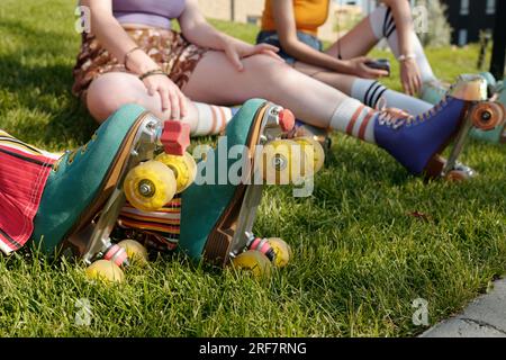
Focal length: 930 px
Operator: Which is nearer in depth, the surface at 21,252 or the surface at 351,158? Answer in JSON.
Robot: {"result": "surface at 21,252"}
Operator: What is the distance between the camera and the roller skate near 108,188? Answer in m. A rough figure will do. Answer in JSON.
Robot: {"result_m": 1.4}
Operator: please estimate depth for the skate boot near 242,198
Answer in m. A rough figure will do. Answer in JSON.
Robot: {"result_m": 1.4}
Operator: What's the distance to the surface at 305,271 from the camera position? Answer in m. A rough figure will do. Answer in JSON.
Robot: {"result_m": 1.4}
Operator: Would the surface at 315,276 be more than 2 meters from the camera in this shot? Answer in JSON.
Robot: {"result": false}
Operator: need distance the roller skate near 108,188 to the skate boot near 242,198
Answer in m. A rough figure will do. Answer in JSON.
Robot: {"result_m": 0.2}
